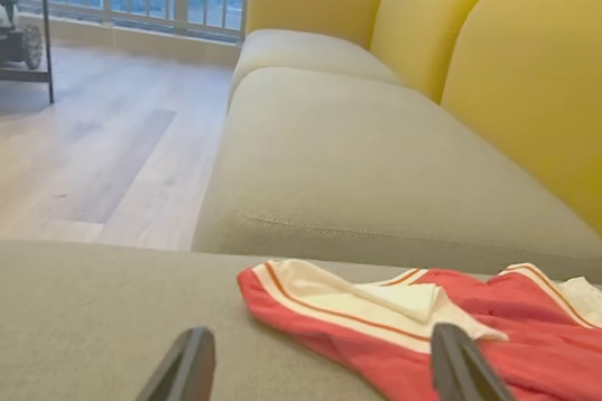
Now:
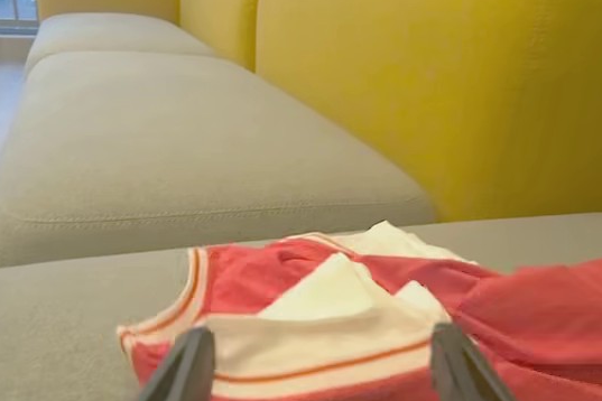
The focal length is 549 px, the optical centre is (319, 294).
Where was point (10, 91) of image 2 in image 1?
[210, 92]
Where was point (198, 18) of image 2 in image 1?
[391, 47]
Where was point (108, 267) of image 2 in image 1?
[336, 273]
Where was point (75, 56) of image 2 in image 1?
[283, 71]
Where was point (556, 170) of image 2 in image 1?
out of view
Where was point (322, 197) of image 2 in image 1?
[510, 241]
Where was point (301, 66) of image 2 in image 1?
[492, 108]
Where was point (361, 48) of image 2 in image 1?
[563, 101]
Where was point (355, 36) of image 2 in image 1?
[559, 88]
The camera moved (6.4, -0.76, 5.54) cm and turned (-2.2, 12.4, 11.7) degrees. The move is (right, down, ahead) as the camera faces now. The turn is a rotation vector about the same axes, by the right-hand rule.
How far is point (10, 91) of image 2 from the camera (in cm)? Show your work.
Match in image 1: (210, 92)
Lens distortion: small
With the camera's turn undone = (210, 92) rotated by (2.2, -12.4, -11.7) degrees = (31, 92)
Shift in x = 31 - 10 = 21 px
Pixels from centre = 31 - 319 = -288 px
Depth = (focal length · move right - pixels from centre · move ahead) / shift = (549 · 6.4 - (-288) · 5.54) / 21 = (3513.6 - (-1595.52)) / 21 = 5109.12 / 21 = 243.3 cm
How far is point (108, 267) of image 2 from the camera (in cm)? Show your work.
Match in image 1: (336, 273)
Lens distortion: small
With the camera's turn undone = (336, 273) rotated by (2.2, -12.4, -11.7) degrees = (210, 261)
Shift in x = 210 - 108 = 102 px
Pixels from centre = 210 - 319 = -109 px
Depth = (focal length · move right - pixels from centre · move ahead) / shift = (549 · 6.4 - (-109) · 5.54) / 102 = (3513.6 - (-603.86)) / 102 = 4117.46 / 102 = 40.4 cm
